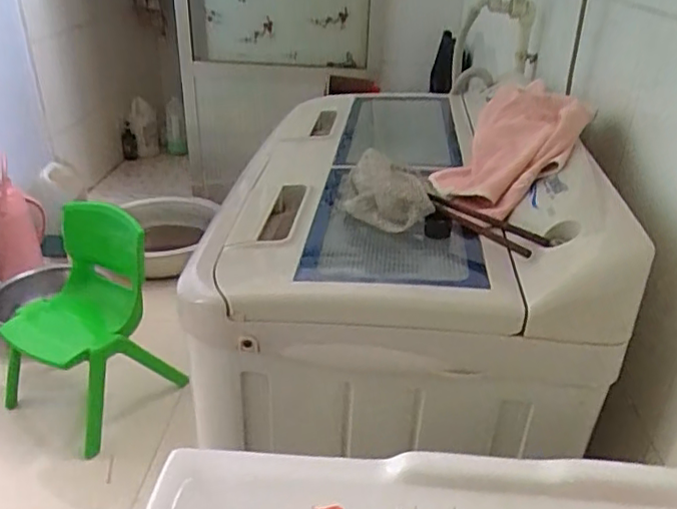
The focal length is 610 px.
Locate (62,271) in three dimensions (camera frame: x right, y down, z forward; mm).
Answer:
(-1002, 60, 2207)

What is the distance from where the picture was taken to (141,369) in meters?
1.717

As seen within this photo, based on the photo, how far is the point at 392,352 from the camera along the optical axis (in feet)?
1.868

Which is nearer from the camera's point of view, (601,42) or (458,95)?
(601,42)

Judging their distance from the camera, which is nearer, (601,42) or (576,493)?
(576,493)

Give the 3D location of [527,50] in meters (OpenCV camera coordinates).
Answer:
(0.373, -0.402, 1.199)

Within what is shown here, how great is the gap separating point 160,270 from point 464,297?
2030mm

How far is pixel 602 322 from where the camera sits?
20.96 inches

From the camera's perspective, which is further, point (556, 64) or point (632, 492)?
point (556, 64)

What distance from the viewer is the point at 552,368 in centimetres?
56.2

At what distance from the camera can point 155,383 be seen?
5.788 feet

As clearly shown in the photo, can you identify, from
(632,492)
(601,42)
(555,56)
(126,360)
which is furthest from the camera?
(126,360)

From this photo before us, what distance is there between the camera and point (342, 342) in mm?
573

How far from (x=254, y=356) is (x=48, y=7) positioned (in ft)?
5.937

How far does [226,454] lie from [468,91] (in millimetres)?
876

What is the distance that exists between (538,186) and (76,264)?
1.581 m

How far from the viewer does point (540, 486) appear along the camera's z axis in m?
0.484

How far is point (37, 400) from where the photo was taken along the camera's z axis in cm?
184.7

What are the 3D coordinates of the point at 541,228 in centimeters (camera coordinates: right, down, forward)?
(20.5, -2.6, 61.4)

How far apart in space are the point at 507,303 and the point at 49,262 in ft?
7.353

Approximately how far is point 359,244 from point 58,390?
1495mm

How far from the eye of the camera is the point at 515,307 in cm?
54.2

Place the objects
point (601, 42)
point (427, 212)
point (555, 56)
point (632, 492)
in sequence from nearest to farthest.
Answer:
1. point (632, 492)
2. point (427, 212)
3. point (601, 42)
4. point (555, 56)
